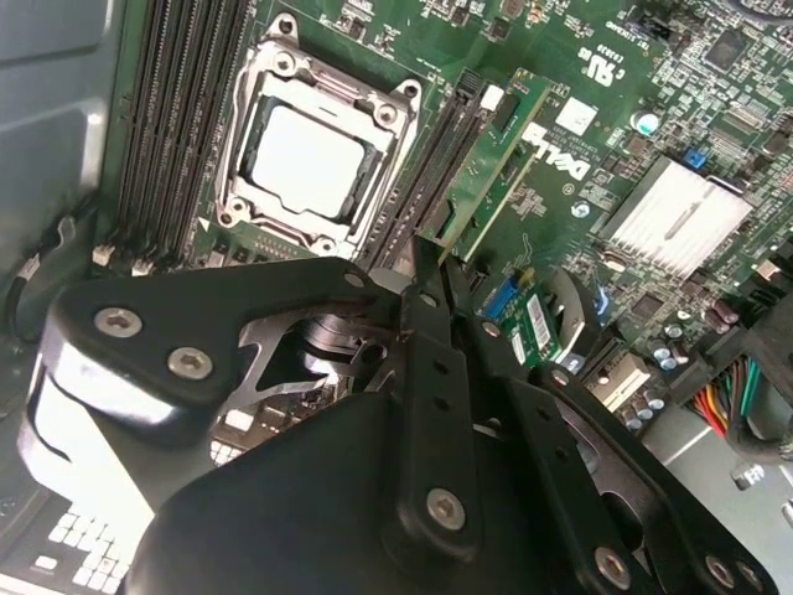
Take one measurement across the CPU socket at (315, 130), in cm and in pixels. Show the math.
Real size ≈ 8.2 cm
Opposite edges: (269, 232), (342, 72)
Size in pixels = sqrt((342 - 269)^2 + (232 - 72)^2) = 176 px
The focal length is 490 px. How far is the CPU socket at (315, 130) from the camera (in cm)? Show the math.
Distance = focal length * real size / size in pixels = 490 * 8.2 / 176 = 22.8 cm
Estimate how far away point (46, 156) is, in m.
0.199
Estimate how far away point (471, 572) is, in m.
0.065
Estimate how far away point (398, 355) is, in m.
0.103
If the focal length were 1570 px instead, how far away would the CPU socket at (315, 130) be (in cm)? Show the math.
Distance = focal length * real size / size in pixels = 1570 * 8.2 / 176 = 73.1 cm
